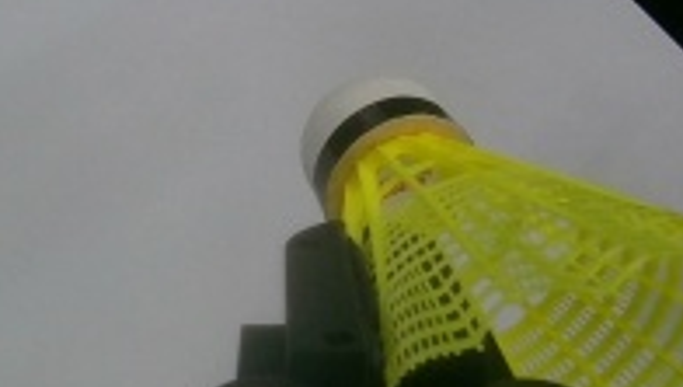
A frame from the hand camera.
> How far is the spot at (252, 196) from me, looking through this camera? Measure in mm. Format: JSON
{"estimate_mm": 337}
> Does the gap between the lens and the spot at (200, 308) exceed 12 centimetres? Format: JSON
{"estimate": true}
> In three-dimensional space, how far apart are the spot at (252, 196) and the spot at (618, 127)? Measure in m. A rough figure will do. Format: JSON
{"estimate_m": 0.25}
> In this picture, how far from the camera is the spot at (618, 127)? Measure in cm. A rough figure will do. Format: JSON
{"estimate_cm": 47}
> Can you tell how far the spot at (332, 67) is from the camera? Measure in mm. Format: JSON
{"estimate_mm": 397}
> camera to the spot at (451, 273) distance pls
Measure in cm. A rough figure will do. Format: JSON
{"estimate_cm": 9}
